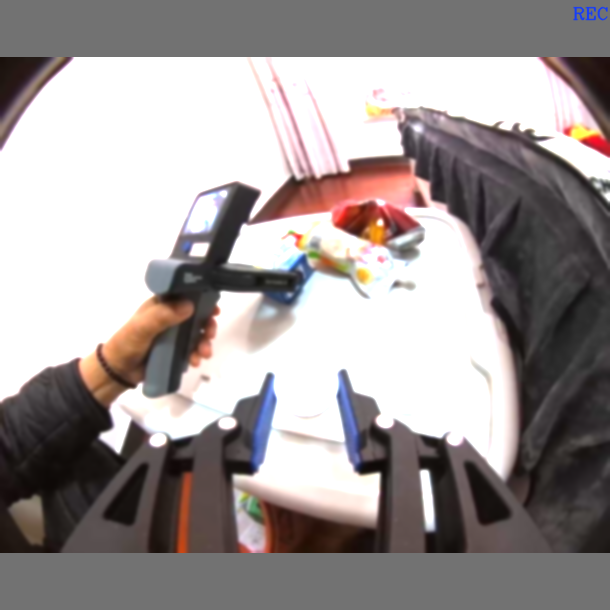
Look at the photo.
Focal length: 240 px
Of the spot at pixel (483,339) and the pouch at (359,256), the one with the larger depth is the pouch at (359,256).
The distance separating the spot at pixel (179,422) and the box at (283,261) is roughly 9.2 in.
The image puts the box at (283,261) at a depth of 11.3 in.
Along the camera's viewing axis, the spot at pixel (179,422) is 8.8 in out.
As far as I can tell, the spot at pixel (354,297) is 10.7 in from the camera.
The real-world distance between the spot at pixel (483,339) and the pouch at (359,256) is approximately 6.6 in.
